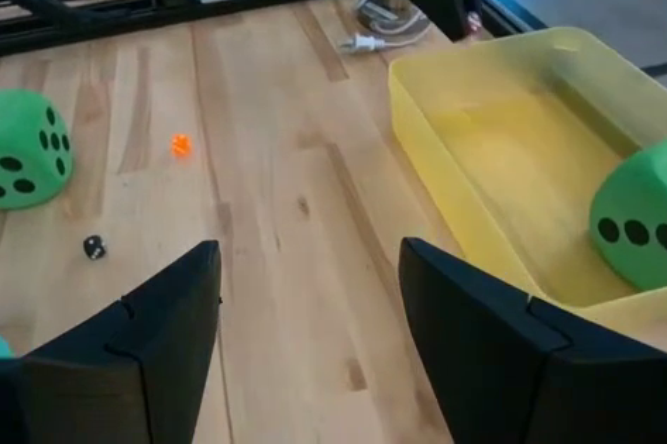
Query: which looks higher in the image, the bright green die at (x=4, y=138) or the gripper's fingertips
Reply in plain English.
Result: In the image, the bright green die at (x=4, y=138) appears higher than the gripper's fingertips.
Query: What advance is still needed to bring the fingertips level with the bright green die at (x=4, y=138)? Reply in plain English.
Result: Measured along the approach axis, the fingertips are short of the bright green die at (x=4, y=138) by 0.258 m.
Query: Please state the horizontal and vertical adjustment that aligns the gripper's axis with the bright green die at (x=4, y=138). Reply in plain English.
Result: The in-plane displacement from the gripper axis to the bright green die at (x=4, y=138) amounts to 0.228 m left and 0.035 m down.
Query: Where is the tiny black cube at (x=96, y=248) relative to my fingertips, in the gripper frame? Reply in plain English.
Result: The hand-frame displacement from the fingertips to the tiny black cube at (x=96, y=248) is 0.155 m left, 0.117 m down and 0.227 m forward.
